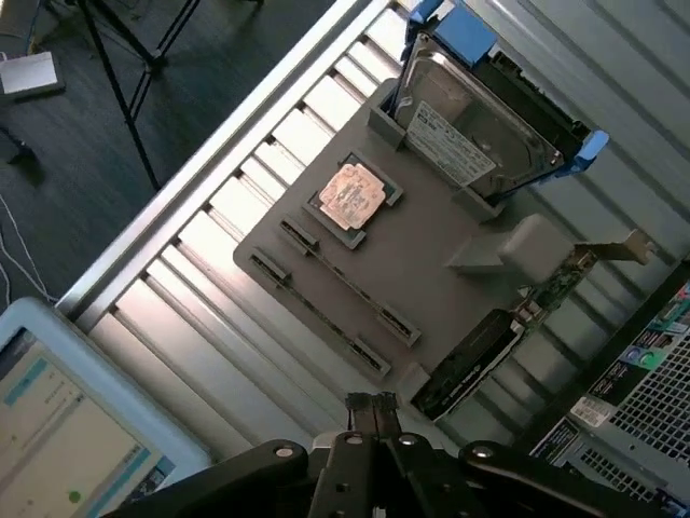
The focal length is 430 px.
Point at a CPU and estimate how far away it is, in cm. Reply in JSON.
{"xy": [354, 194], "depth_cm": 34.3}
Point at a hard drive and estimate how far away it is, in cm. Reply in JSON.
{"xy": [474, 118], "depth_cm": 23.4}
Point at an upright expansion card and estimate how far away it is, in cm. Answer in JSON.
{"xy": [486, 345], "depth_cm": 28.8}
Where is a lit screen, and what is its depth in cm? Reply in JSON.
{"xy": [66, 431], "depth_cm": 33.1}
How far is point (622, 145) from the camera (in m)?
0.366
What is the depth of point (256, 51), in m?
1.196
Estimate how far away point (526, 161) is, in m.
0.231
